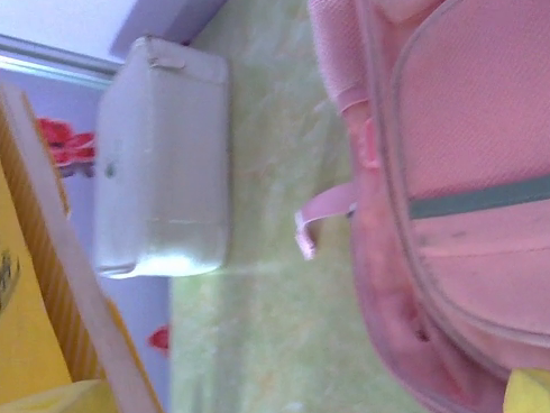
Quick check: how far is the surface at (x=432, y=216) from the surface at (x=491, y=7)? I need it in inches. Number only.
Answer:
3
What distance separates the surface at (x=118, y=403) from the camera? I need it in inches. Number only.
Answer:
5
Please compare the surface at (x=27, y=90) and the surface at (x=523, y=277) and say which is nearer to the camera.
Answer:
surface at (x=523, y=277)
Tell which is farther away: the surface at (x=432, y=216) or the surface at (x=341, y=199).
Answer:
surface at (x=341, y=199)
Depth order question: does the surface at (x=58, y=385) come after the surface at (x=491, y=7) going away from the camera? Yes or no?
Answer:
no
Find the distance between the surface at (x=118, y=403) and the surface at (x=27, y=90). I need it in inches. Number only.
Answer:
25
